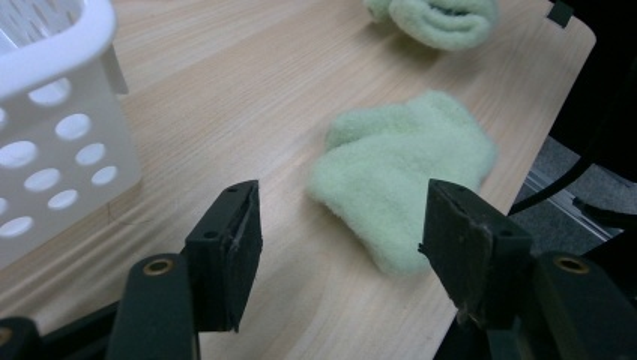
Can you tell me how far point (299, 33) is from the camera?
223mm

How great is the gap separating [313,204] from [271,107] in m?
0.064

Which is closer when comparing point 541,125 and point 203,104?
point 203,104

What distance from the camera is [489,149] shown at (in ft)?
0.635

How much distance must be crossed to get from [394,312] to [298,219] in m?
0.060

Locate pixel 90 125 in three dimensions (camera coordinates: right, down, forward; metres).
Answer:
(-0.070, -0.017, 0.099)

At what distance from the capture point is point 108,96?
9.7cm

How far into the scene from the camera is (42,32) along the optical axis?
12.2 centimetres

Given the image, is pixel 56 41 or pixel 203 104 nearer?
pixel 56 41

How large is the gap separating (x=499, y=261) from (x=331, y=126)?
12.5 cm

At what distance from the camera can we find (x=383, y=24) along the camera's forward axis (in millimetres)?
252

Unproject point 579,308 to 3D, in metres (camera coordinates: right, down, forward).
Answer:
(0.043, 0.021, 0.054)

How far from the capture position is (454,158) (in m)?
0.180

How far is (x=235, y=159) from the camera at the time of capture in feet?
0.537

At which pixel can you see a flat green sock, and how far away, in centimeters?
(404, 176), 16.2 centimeters

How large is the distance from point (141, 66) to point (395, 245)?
163 millimetres

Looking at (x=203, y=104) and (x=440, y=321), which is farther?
(x=203, y=104)

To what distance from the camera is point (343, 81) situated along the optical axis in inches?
8.28
